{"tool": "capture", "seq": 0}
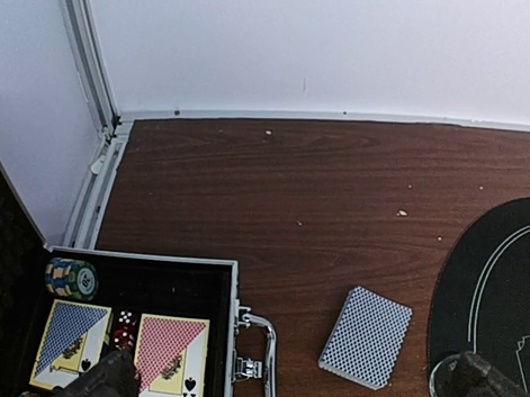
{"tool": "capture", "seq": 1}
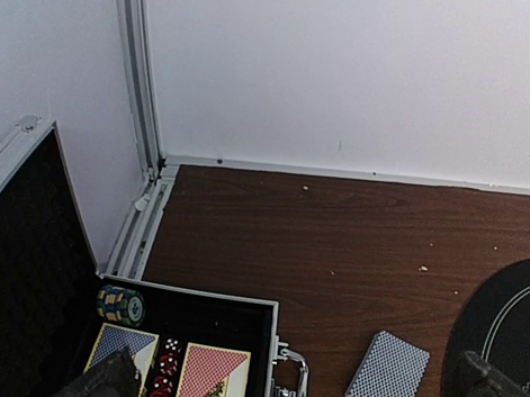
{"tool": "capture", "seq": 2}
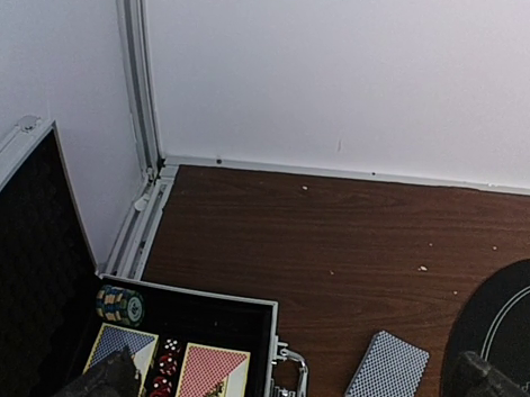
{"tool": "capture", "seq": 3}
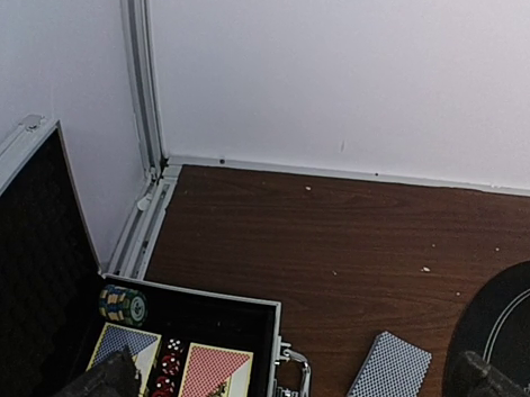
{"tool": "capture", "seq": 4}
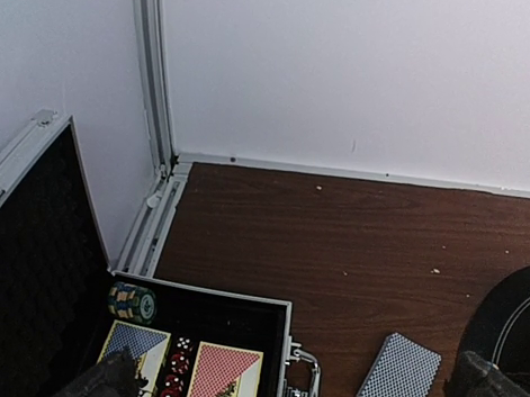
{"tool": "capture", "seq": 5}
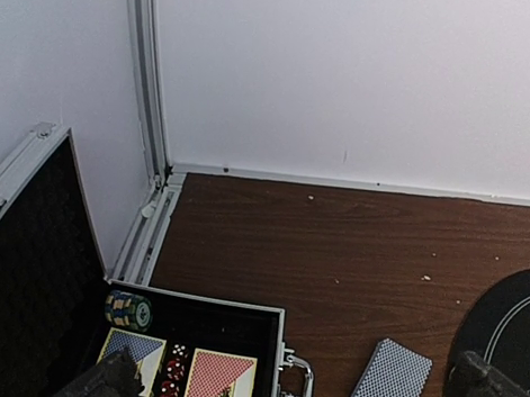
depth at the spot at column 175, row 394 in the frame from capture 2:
319 millimetres
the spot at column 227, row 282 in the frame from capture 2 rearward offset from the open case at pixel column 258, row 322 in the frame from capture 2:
62 millimetres
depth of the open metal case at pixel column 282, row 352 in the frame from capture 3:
358 millimetres
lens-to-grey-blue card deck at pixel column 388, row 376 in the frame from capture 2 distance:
346 millimetres
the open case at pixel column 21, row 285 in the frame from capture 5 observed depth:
250 millimetres
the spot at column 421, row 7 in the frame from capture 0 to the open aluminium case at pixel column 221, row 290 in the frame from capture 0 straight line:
434 millimetres
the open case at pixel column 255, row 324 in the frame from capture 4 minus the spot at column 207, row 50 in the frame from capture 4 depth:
-128 millimetres
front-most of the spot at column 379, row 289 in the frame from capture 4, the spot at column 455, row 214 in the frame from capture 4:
the spot at column 379, row 289 in the frame from capture 4
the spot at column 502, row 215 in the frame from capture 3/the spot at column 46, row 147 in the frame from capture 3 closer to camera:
the spot at column 46, row 147 in the frame from capture 3
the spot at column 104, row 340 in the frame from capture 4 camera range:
348 millimetres
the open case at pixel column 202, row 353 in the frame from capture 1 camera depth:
353 millimetres
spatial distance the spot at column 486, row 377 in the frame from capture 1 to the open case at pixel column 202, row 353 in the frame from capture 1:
322 millimetres
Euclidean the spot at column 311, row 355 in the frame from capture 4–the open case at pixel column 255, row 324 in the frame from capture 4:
66 millimetres
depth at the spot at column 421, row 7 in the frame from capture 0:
434 millimetres
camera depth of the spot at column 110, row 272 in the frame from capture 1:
487 millimetres
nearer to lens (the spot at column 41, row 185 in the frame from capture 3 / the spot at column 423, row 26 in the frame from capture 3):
the spot at column 41, row 185 in the frame from capture 3
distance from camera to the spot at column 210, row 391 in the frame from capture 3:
323 millimetres
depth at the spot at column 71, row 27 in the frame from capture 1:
345 millimetres
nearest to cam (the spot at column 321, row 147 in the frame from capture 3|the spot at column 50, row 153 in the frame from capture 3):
the spot at column 50, row 153 in the frame from capture 3
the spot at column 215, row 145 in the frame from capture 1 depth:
619 millimetres
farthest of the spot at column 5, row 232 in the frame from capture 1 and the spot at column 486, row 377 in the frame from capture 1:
the spot at column 5, row 232 in the frame from capture 1
